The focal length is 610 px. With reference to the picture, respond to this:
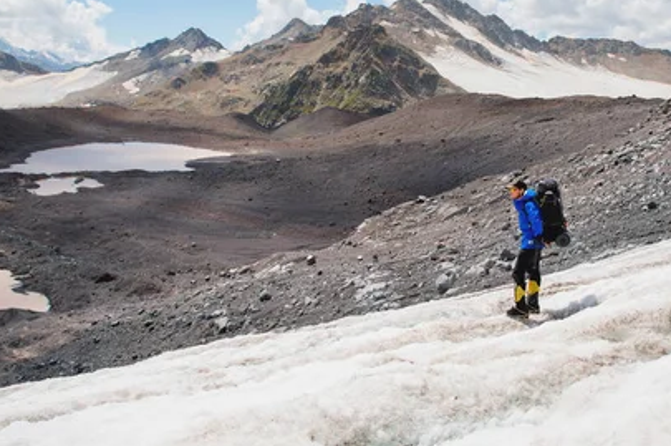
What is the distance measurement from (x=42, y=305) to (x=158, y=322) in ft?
30.2

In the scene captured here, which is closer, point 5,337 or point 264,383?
point 264,383

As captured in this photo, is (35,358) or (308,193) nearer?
(35,358)

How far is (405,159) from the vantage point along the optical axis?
53.5m

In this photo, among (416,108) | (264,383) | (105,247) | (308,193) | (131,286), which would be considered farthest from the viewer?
(416,108)

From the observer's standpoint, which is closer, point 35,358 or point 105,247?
point 35,358

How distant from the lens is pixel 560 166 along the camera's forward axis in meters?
27.6

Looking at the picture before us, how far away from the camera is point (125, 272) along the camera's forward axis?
107ft

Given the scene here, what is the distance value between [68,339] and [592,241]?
60.7 feet

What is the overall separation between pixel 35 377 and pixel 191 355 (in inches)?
358

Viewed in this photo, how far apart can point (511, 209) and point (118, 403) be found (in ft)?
56.6

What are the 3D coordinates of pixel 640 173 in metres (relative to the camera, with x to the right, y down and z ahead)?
(10.79, -1.75, 20.86)

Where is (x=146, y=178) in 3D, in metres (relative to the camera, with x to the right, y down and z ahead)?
(-17.15, -4.15, 56.75)

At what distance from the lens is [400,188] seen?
4850cm

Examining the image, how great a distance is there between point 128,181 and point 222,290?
35.2 metres

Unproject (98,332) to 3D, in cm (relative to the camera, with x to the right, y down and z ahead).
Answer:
(-862, 396, 2327)

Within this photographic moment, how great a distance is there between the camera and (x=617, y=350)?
8.11 meters

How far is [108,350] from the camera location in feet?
71.1

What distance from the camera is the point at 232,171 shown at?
58.4 m

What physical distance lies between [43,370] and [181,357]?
9.02 metres

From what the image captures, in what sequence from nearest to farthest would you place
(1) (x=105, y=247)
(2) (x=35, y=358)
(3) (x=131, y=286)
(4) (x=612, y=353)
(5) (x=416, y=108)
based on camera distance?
(4) (x=612, y=353), (2) (x=35, y=358), (3) (x=131, y=286), (1) (x=105, y=247), (5) (x=416, y=108)

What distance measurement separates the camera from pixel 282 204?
48.8m

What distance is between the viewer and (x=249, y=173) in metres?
57.7
